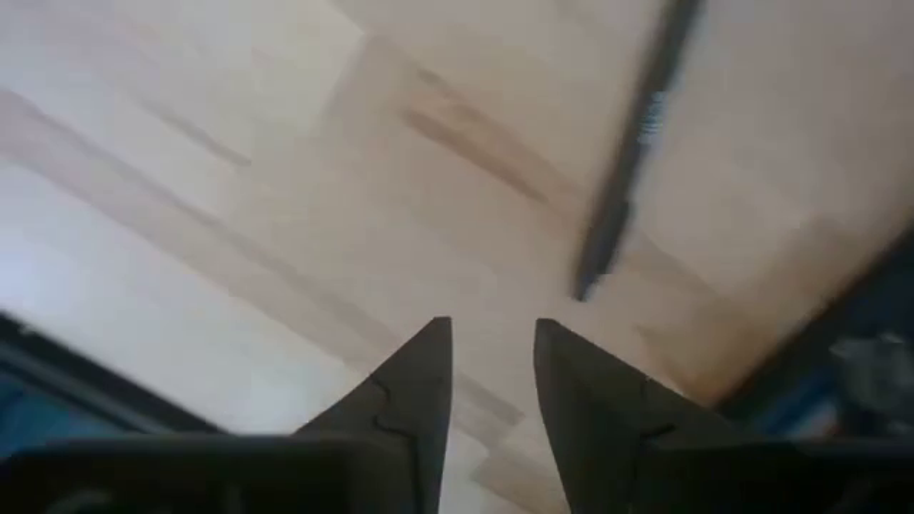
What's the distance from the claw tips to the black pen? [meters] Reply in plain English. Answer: Distance from the fingertips to the black pen: 0.098 metres.
